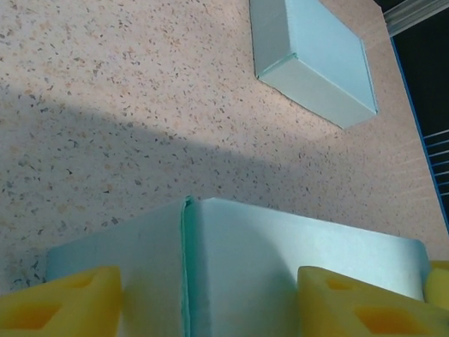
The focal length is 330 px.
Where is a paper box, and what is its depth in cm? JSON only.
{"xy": [309, 56], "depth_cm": 28.8}
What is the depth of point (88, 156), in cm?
17.6
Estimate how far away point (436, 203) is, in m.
0.537
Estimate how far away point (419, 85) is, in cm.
64.7
